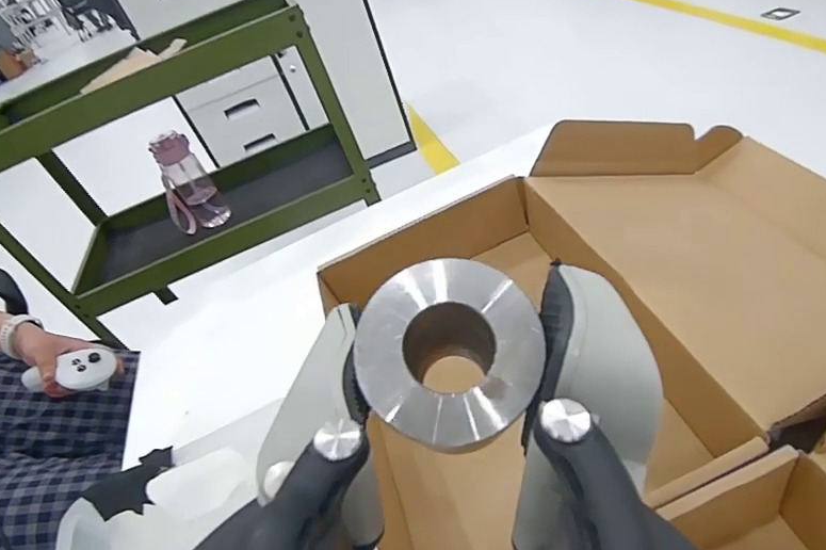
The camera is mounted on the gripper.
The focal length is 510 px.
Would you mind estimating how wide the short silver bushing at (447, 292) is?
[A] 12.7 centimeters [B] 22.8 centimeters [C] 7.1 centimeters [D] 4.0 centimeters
D
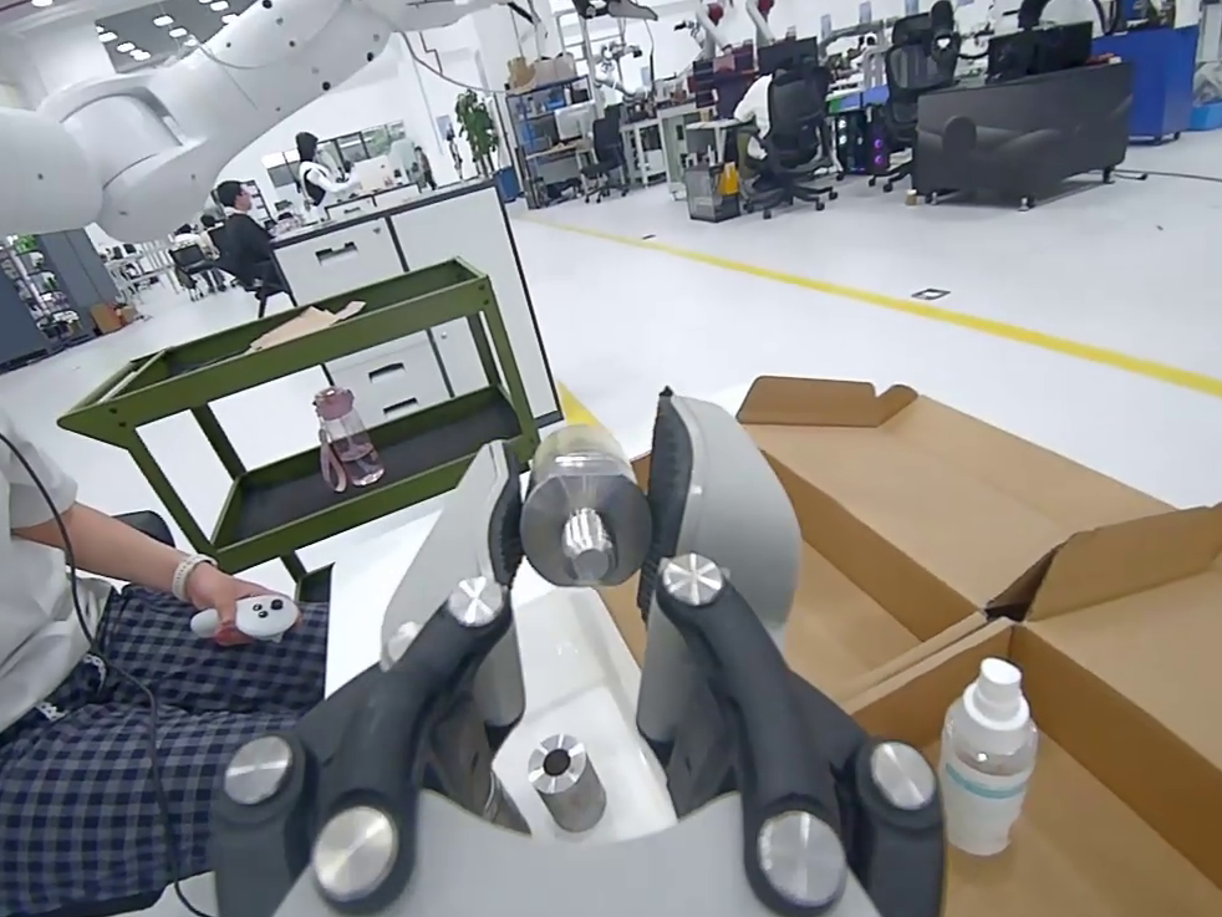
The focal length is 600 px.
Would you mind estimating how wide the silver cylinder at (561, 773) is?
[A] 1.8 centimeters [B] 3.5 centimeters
B
